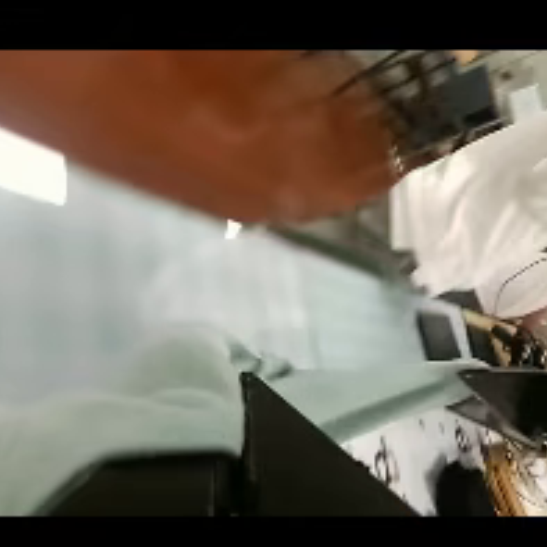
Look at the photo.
> How far from the camera would you say point (304, 290) is? (Unit: inches)
41.4
> Need depth of point (390, 356) from the camera. (Unit: inches)
51.7
> From where the camera sits, does point (251, 298) lie nearer than point (179, 270)? True or false?
False.
> Is point (478, 448) farther from the camera than point (315, 306)? True or false?
True.
> Say the depth of point (359, 356). (Unit: inches)
46.2
